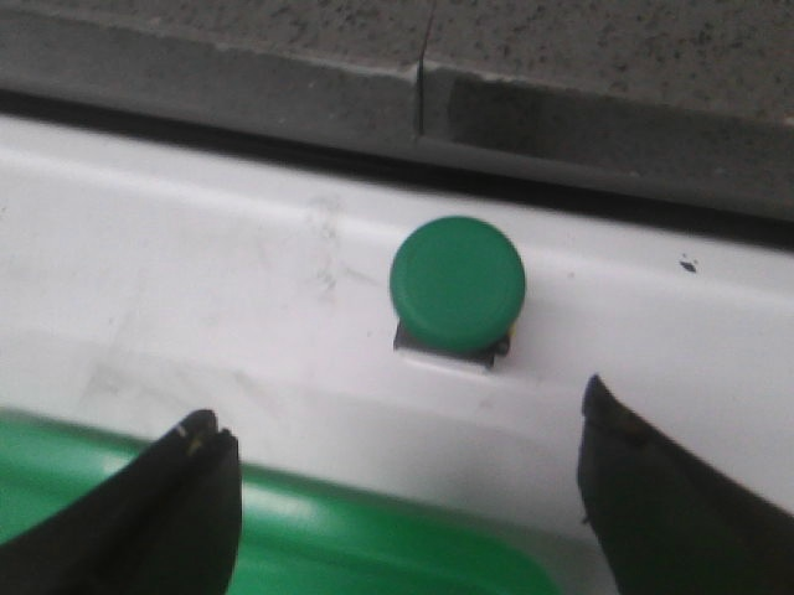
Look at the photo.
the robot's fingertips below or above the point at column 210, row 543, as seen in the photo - above
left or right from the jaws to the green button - right
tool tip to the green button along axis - 6 centimetres
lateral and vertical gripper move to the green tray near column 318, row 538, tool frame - left by 3 centimetres, down by 7 centimetres
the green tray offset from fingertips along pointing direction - 5 centimetres
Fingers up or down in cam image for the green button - up
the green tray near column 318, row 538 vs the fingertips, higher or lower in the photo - lower
